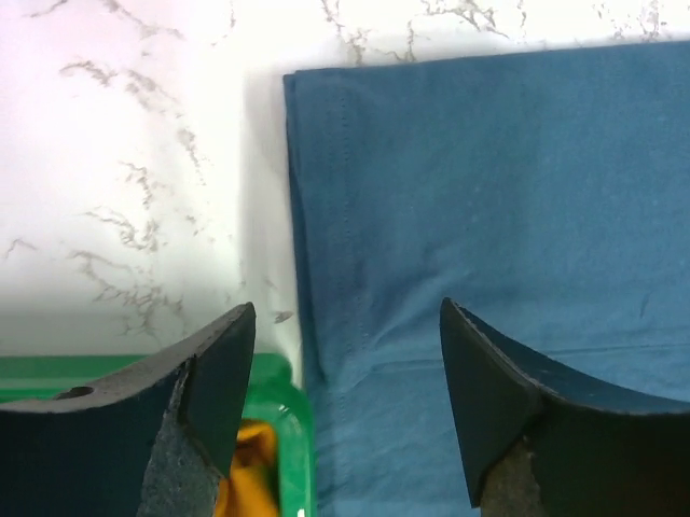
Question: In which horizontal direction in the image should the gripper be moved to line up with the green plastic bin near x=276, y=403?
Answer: left

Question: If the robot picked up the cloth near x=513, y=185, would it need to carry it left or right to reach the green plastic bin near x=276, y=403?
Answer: left

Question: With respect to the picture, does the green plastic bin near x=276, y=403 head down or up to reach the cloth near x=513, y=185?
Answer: up

